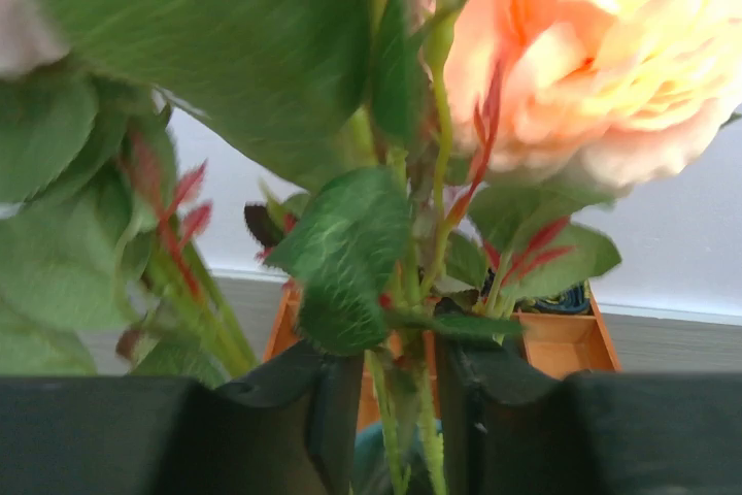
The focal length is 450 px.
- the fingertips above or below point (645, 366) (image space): above
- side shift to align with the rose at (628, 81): 5 cm to the right
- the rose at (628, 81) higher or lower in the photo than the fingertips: higher
